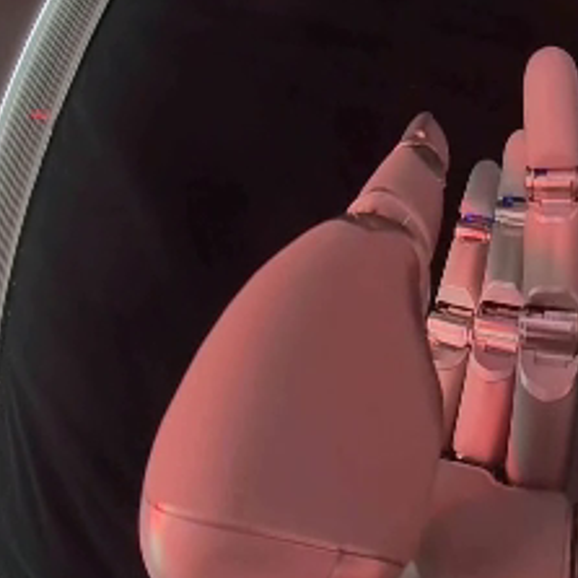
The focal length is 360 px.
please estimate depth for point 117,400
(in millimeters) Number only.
746
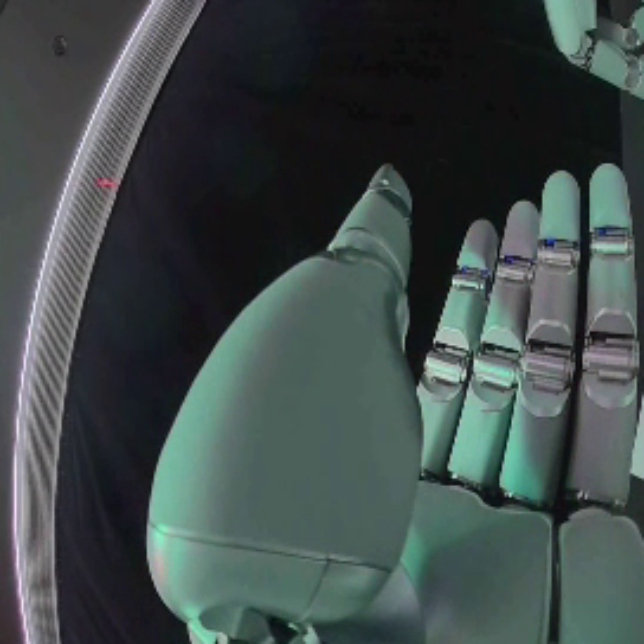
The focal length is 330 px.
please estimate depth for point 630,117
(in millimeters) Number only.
198
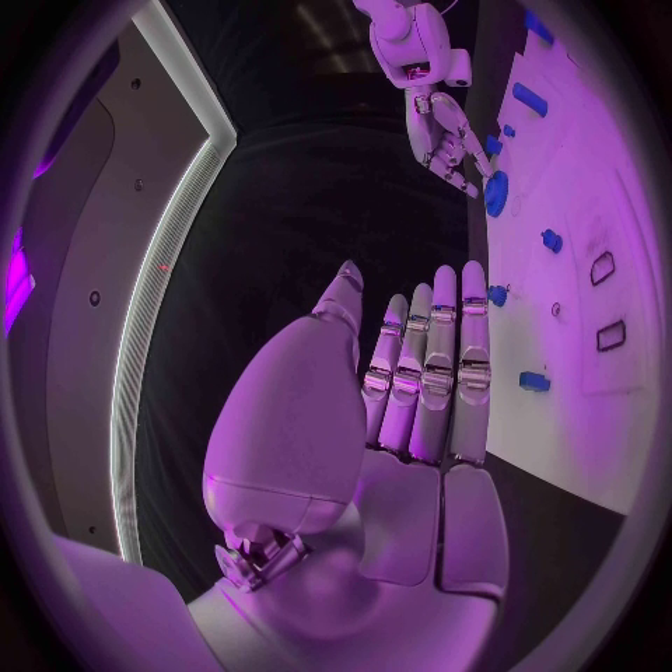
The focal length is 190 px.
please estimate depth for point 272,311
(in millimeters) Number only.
676
